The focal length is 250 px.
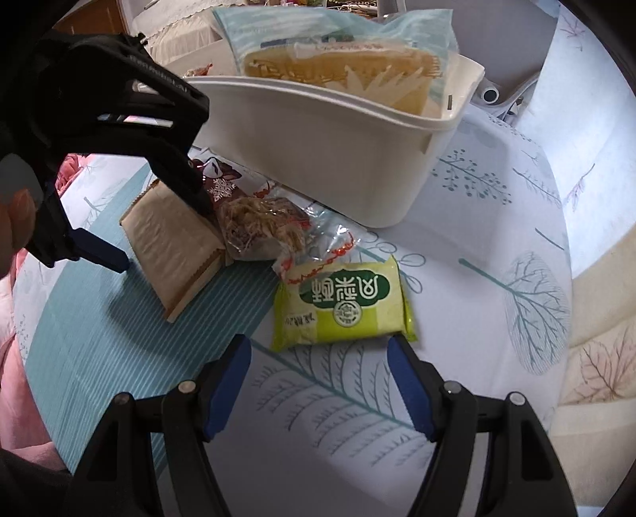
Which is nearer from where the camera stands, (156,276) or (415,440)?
(415,440)

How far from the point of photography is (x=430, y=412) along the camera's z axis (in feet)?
0.209

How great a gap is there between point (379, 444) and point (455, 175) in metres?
0.214

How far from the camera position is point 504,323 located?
12.6cm

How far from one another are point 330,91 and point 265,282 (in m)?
0.107

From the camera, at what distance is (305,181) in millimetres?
149

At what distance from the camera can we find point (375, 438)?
10.4 centimetres

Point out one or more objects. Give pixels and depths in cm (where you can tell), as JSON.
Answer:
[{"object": "brown packet", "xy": [174, 242], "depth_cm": 13.7}, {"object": "bin", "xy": [338, 146], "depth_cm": 10.4}, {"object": "green packet", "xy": [342, 306], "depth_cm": 11.7}, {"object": "large pale blue bag", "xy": [342, 60]}]

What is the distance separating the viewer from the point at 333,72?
0.087m

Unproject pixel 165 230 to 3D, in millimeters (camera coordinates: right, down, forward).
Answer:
(-107, -30, 143)

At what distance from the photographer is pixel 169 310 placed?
123mm

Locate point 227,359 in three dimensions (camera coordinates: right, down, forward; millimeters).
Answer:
(-37, 35, 90)

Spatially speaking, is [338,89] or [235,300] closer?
[338,89]

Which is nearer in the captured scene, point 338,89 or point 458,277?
point 338,89

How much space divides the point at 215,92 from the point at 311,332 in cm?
15.3

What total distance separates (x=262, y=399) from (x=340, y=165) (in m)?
0.129

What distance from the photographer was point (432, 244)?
5.96 inches

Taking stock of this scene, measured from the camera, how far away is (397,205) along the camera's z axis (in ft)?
0.414
